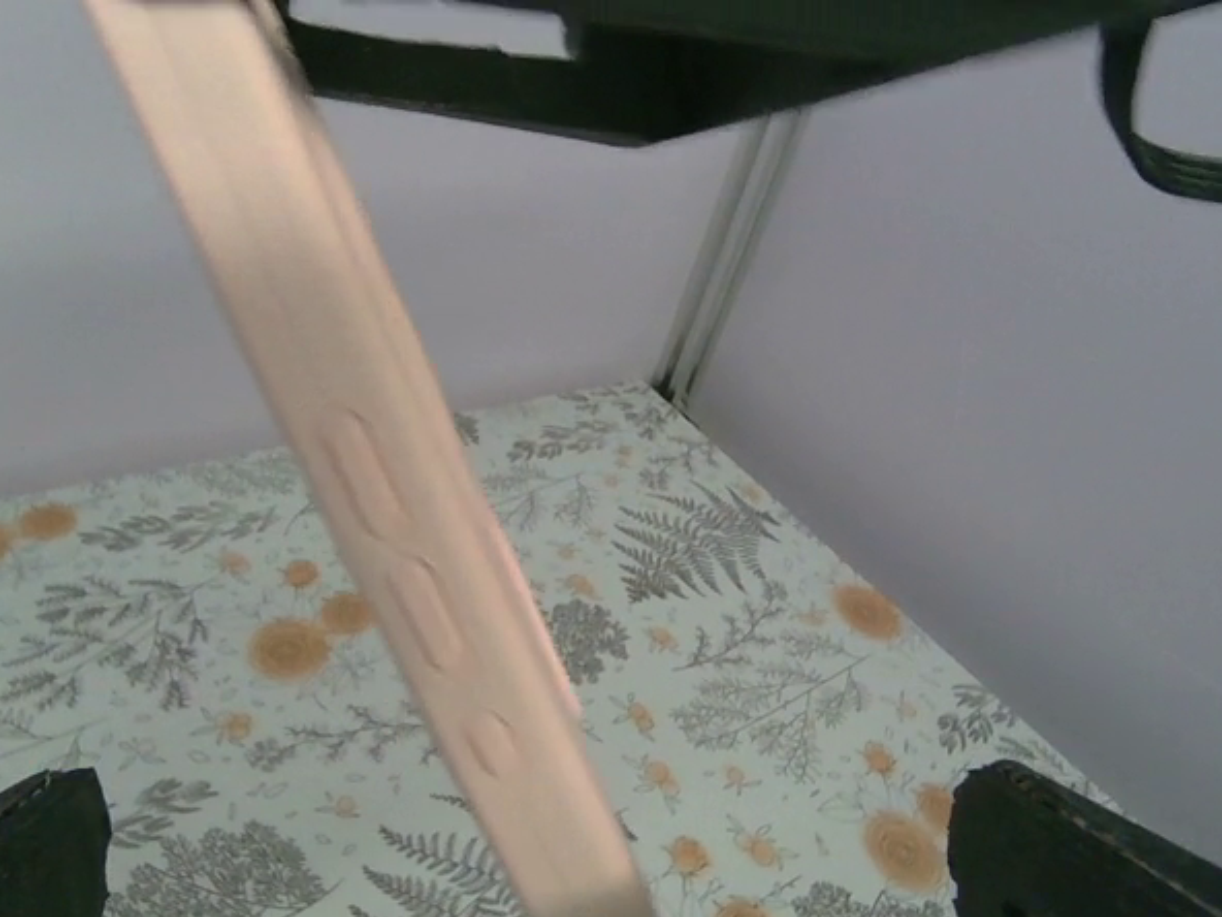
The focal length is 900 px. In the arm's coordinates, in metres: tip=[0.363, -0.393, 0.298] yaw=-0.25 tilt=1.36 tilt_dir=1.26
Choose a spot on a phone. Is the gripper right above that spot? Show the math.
Phone: pixel (203, 56)
Where the gripper would land: (524, 816)
Gap right in the image: about -0.040 m
Gap up in the image: about 0.020 m
Image right, in the arm's axes = (cos(yaw), sin(yaw)) = (cos(-0.25), sin(-0.25)) = (0.969, -0.247)
Image up, in the arm's axes = (-sin(yaw), cos(yaw)) = (0.247, 0.969)
Move = gap right * image right + gap up * image up = -0.040 * (0.969, -0.247) + 0.020 * (0.247, 0.969) = (-0.034, 0.029) m
New position = tip + move = (0.363, -0.393) + (-0.034, 0.029) = (0.329, -0.364) m
Distance to move = sqrt((-0.034)^2 + 0.029^2) = 0.045 m
Lined up (within 0.02 m)? 0.045 >= 0.02, so no
